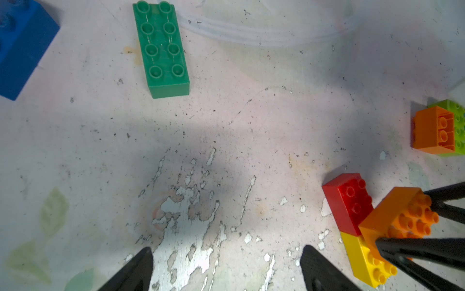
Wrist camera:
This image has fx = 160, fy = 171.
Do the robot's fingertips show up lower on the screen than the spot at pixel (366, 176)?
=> Yes.
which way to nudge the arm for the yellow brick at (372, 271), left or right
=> right
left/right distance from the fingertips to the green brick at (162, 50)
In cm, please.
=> Around 5.1 cm to the left.
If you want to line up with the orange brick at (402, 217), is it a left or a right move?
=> Right, that's it.
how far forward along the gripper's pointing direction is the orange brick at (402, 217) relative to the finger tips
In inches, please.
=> I'd say 1.3 in.
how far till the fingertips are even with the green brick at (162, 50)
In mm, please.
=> 87 mm along the approach axis.
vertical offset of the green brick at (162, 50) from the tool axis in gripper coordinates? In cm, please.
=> Move 9.9 cm up.
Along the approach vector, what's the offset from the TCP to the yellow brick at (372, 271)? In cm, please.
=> Close to 2.8 cm.
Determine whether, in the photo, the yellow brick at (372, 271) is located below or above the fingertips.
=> In the photo, the yellow brick at (372, 271) is below the fingertips.
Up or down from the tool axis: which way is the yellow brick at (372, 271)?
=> Go down.
